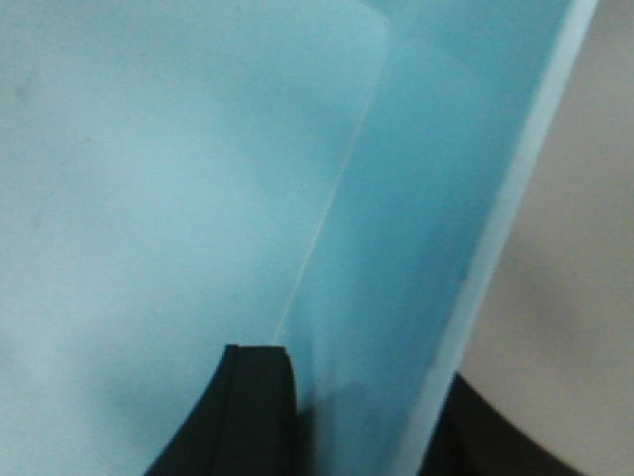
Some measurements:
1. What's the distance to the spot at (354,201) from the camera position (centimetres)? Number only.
14.3
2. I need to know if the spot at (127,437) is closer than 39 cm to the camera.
yes
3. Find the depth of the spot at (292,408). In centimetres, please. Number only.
9.7
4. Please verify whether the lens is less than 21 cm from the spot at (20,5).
yes
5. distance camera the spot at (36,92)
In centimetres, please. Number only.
15.8
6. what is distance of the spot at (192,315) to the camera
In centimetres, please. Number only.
16.0
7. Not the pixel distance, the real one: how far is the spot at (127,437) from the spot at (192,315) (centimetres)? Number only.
3.6
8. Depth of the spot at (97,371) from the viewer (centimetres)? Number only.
15.7
